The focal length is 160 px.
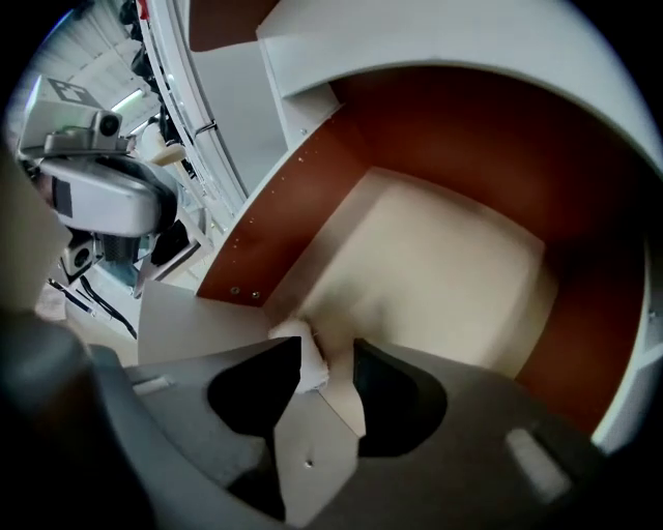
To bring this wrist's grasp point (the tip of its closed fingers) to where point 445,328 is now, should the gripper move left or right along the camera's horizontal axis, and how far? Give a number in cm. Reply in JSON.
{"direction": "right", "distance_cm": 11.1}

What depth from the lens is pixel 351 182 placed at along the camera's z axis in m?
0.194

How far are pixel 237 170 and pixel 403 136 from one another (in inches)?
18.88

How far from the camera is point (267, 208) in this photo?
0.150 m

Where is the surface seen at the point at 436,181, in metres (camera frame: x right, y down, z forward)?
(0.124, -0.095, 0.147)

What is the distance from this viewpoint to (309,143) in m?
0.135

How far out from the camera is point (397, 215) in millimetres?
165

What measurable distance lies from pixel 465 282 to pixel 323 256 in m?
0.156

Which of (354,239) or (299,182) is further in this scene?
(354,239)

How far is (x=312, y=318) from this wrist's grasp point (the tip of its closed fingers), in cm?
7.4

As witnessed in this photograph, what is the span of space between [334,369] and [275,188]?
19.8cm

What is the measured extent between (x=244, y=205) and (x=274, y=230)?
0.135 feet

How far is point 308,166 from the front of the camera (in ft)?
0.488

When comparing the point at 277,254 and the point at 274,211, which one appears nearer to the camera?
the point at 274,211

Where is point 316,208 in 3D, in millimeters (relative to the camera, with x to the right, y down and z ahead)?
(-16, -68, 185)

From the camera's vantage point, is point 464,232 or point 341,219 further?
point 341,219

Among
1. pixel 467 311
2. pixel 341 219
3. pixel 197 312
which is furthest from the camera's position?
pixel 341 219

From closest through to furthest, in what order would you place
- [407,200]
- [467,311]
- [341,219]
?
[467,311] < [407,200] < [341,219]

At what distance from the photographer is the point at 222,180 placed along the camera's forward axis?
1.258ft

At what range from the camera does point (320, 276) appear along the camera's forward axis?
0.188 meters

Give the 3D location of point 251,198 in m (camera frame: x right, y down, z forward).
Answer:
(-0.076, -0.064, 0.138)

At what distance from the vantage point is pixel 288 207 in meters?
0.163

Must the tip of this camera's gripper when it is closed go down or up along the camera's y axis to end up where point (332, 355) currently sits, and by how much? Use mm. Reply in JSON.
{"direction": "down", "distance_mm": 47}

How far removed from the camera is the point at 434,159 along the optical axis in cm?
12.5

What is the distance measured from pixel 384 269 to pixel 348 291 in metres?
0.045

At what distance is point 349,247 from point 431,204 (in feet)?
0.348

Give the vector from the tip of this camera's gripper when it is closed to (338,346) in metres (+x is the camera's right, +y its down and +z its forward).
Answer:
(0.017, 0.036, 0.049)
